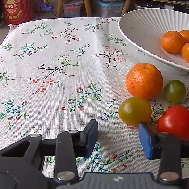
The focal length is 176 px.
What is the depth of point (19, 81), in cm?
19.9
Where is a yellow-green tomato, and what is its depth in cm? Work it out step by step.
Pixel: (134, 111)
Edges: (118, 116), (151, 106)
Size in the image = sqrt((151 - 118)**2 + (116 - 106)**2) = 34 px
Actual size ~ 3.1 cm
Distance = focal length * actual size / size in the image = 176 * 3.1 / 34 = 16.0 cm
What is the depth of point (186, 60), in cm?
24.1
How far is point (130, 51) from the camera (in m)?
0.265
